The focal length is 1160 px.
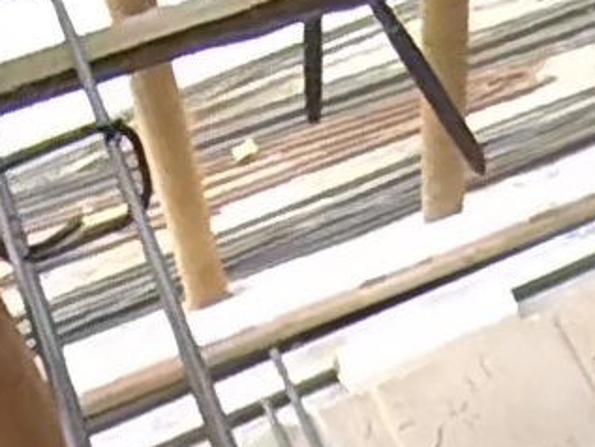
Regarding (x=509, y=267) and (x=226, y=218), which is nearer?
(x=509, y=267)

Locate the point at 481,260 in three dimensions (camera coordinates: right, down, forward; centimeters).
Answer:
(34.1, 6.7, 214.1)

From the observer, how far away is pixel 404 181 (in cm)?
255.3

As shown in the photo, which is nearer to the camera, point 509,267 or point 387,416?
point 387,416

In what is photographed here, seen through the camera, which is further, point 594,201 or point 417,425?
point 594,201

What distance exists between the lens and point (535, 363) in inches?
69.05

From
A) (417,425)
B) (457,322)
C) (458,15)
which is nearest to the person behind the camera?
(417,425)

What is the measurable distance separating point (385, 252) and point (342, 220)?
0.750 feet

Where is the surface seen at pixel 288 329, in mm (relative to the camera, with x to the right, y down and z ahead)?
(-17, 189, 2083)

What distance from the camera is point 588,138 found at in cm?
271.9

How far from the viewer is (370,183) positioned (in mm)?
2563

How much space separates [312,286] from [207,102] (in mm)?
545

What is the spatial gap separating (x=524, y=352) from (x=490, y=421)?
130 mm

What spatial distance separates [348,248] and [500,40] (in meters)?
0.74

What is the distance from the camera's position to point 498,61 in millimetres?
2713

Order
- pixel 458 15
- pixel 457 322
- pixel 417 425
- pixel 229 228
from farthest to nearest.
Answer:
pixel 229 228 > pixel 457 322 > pixel 458 15 > pixel 417 425

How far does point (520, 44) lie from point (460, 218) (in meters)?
0.66

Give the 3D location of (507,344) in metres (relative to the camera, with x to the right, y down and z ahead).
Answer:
(0.325, 0.187, 1.781)

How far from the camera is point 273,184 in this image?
8.359 ft

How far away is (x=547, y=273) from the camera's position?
2129 mm

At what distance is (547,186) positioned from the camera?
90.12 inches

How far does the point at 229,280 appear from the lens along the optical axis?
227.4 centimetres

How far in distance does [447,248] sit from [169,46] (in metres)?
1.42
